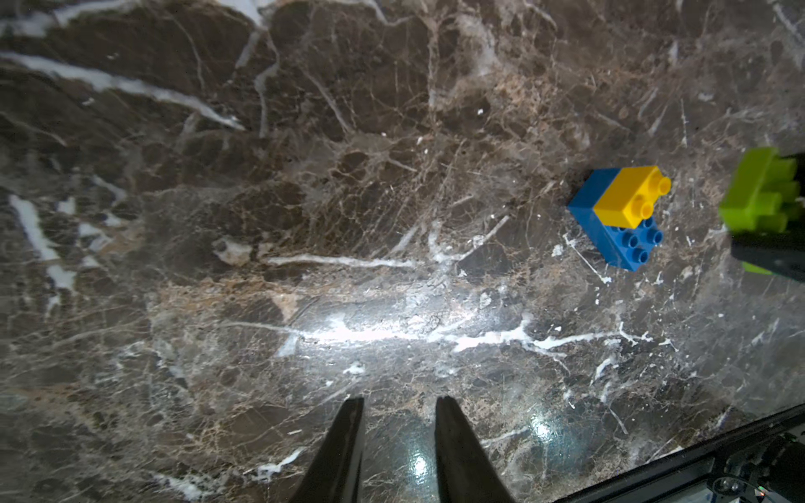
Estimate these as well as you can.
What planar move lines the claw up with the yellow brick @ [624, 206], no forward motion (mm)? Just the number. Use signs: + is right and down.
[+128, -38]
Project the fingertip-to-yellow brick @ [624, 206] vector onto the approach axis: how long is it (mm)? Just the number.
90
